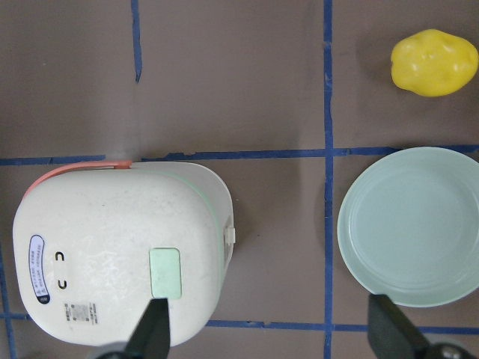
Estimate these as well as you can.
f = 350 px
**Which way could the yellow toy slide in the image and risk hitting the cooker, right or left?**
left

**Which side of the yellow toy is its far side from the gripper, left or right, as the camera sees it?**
right

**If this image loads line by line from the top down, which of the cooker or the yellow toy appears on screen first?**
the yellow toy

